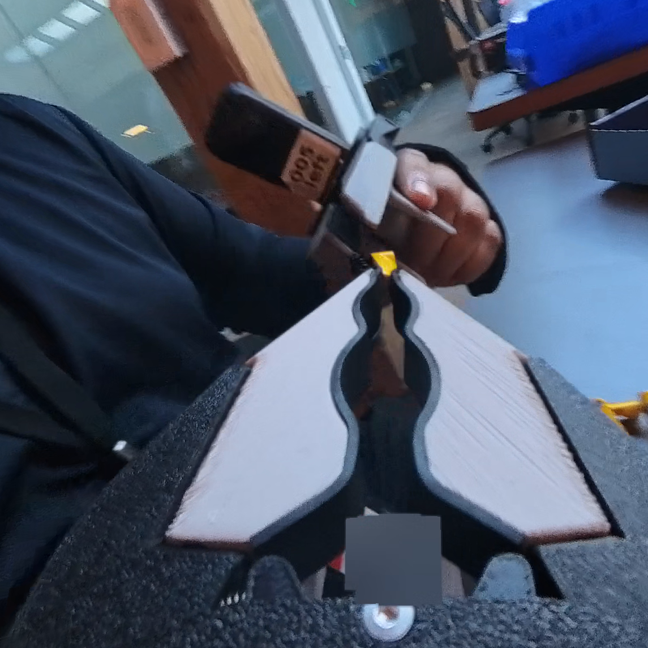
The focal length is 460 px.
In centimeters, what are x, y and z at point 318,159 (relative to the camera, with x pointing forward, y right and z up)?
(30.3, 0.0, 10.8)

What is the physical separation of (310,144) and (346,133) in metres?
4.693

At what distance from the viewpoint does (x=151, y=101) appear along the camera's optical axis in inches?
136.13

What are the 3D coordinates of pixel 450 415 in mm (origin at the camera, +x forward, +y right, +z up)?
(81, 24, -17)

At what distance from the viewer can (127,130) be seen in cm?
341.8

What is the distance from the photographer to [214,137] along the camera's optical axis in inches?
11.15

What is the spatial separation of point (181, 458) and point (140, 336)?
0.266 metres

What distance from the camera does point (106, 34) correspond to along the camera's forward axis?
3.373 metres

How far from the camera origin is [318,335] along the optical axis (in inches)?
4.16

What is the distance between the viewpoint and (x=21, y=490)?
247 millimetres

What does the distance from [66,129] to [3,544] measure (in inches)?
11.83

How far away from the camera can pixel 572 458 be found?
0.070 meters

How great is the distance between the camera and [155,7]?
0.805m

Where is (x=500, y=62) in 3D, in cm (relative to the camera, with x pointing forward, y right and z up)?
(96.2, 40.1, 58.3)

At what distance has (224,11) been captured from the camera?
84.8 centimetres

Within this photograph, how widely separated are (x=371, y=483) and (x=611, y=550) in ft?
0.793
